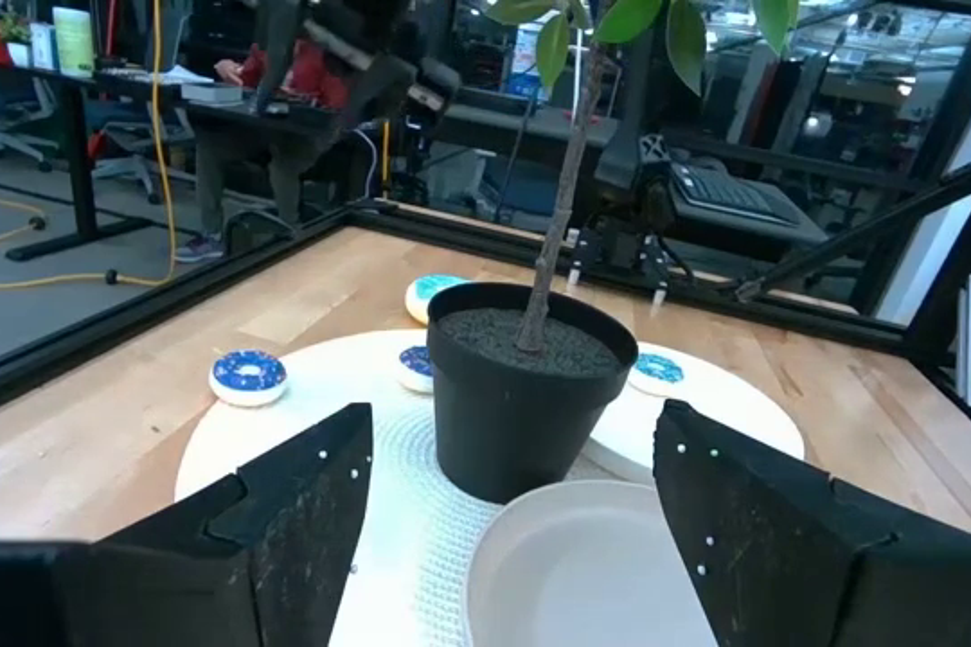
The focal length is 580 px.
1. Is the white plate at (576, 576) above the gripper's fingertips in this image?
no
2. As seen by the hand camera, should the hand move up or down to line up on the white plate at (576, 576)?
down
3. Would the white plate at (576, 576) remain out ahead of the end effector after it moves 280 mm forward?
no
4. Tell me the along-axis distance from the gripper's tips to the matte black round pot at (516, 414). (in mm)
around 172 mm
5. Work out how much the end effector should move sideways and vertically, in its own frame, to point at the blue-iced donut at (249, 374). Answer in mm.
left 154 mm, down 105 mm
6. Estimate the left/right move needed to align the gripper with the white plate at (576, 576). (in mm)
right 47 mm
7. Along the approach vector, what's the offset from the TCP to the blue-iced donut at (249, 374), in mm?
around 258 mm
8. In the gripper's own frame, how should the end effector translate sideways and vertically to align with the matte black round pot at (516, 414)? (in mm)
right 17 mm, down 88 mm
